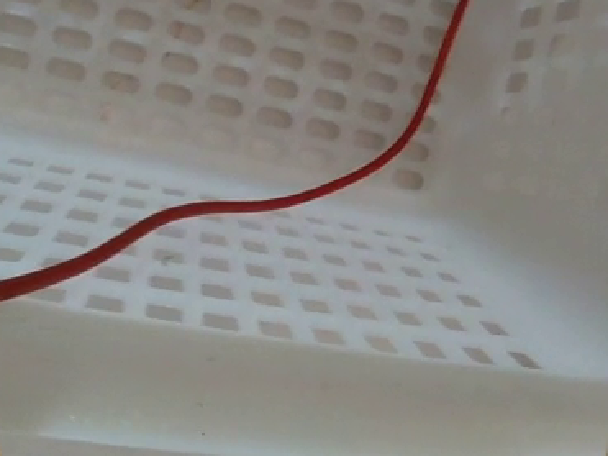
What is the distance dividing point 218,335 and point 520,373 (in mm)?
57

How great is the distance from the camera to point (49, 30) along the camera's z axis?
0.601 feet

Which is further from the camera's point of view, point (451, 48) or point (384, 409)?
point (451, 48)

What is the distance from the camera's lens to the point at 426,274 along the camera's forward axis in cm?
17.1

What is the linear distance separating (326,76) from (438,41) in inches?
1.54

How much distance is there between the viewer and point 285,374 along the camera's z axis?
4.22 inches

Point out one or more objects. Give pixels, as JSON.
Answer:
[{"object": "red cable", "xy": [258, 205]}]

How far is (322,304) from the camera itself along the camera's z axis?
0.137 m

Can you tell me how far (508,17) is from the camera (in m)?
0.205

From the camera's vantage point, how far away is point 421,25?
0.678 feet

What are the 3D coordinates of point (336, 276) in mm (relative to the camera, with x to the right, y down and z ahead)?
(8, 11, 154)

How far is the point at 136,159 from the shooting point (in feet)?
0.634

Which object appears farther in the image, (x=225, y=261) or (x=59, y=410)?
(x=225, y=261)

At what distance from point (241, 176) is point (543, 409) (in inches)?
4.51

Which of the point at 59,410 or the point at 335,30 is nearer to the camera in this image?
the point at 59,410

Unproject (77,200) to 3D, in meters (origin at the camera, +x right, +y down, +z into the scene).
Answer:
(-0.056, -0.007, 0.157)

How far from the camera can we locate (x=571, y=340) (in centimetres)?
14.4
